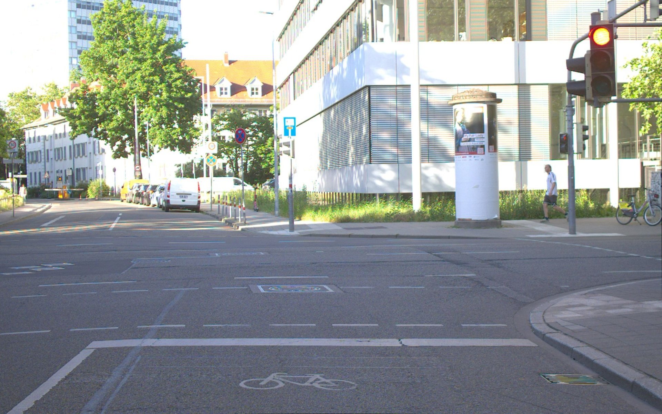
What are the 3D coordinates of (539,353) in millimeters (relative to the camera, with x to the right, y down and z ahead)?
(1978, 1397, 11072)

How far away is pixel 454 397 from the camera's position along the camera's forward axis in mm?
8758

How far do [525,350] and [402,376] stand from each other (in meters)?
2.02

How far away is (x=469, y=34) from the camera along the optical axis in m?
47.6

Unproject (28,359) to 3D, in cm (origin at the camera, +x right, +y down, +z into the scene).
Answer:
(-269, 139, 1059)

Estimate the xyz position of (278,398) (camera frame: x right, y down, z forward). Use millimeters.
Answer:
(-359, 1401, 8502)

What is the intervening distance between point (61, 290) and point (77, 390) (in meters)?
8.79

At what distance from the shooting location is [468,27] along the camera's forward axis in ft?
156

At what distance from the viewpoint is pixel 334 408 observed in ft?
27.0

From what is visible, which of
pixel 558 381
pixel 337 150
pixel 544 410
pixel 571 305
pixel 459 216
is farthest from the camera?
pixel 337 150

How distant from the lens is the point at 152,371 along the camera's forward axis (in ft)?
31.9

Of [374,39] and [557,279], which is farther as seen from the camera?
[374,39]

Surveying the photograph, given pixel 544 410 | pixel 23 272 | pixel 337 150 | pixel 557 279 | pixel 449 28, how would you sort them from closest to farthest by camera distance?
pixel 544 410 → pixel 557 279 → pixel 23 272 → pixel 449 28 → pixel 337 150

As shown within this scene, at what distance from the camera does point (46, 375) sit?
976 cm

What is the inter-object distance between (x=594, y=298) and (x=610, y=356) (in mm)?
5064

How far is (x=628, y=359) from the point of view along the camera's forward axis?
10.2 metres

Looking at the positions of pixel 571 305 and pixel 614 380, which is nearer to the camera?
pixel 614 380

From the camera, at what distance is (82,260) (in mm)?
23894

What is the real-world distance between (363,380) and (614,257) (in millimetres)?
14057

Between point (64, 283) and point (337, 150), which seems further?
point (337, 150)

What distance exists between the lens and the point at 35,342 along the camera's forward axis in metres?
11.9

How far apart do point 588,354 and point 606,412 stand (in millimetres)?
2430

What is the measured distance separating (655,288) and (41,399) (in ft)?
34.1
